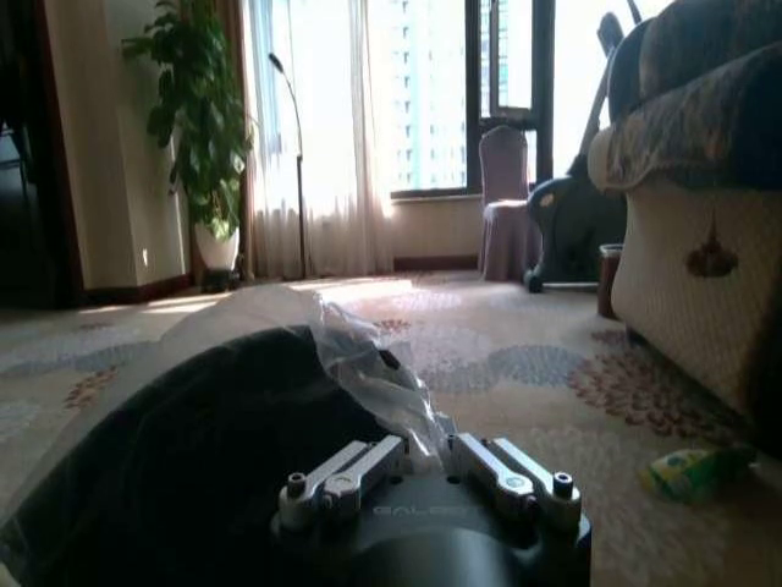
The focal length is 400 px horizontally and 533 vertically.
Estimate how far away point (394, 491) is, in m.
0.156
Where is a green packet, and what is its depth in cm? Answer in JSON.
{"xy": [690, 473], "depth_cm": 77.4}
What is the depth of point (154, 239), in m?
3.033
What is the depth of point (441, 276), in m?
3.123
